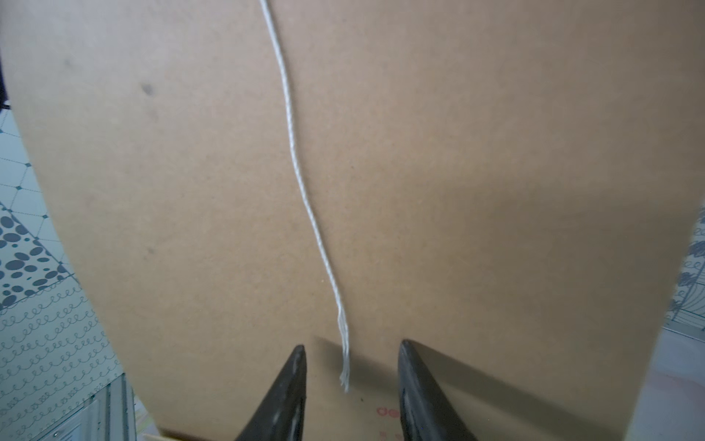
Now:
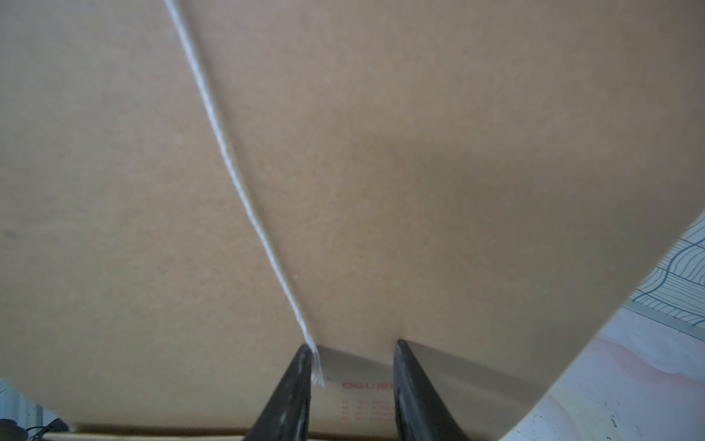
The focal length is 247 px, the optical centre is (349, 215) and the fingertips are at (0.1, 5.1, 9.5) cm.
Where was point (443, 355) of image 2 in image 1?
[457, 365]
